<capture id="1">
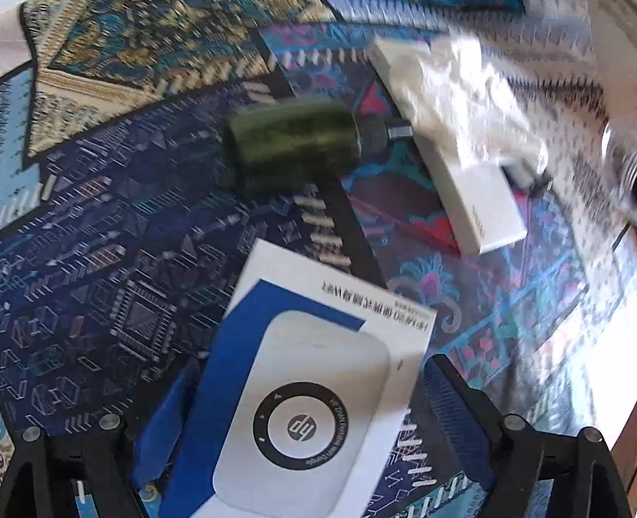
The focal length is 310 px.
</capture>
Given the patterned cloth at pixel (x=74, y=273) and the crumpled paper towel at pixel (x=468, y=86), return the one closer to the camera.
the patterned cloth
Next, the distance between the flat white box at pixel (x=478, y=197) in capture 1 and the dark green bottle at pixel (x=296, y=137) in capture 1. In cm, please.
10.2 cm
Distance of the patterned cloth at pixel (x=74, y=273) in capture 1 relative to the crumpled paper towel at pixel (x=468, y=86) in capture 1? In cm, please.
22.7 cm
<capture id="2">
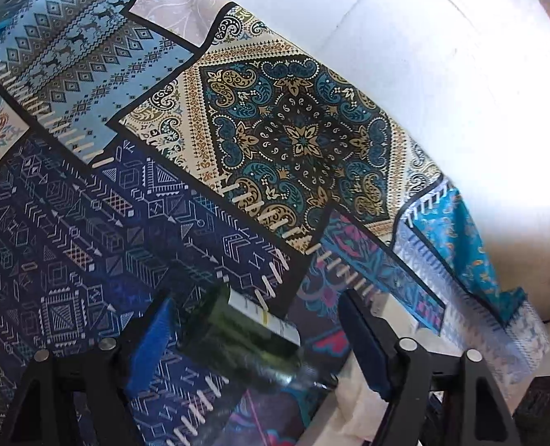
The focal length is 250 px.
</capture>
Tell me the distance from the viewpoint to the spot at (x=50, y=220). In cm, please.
10.1 cm
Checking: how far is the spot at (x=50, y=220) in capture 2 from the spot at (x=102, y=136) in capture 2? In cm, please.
6.3 cm
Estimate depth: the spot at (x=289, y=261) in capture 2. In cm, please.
16.2 cm
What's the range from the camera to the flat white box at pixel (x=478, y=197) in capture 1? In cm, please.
15.0 cm
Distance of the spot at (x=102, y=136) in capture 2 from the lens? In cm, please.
12.9 cm
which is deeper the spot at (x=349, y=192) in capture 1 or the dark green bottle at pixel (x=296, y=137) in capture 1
the spot at (x=349, y=192) in capture 1
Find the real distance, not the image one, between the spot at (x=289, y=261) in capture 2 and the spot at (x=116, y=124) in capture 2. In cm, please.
14.9 cm
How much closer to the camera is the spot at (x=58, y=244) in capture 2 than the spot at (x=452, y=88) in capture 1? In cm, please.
4.3 cm
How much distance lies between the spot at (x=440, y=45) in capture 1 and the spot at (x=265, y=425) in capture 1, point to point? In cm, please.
22.1 cm
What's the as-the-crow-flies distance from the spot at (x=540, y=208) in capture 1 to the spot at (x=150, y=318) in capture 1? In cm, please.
25.1 cm
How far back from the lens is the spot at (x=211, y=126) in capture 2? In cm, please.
16.8 cm
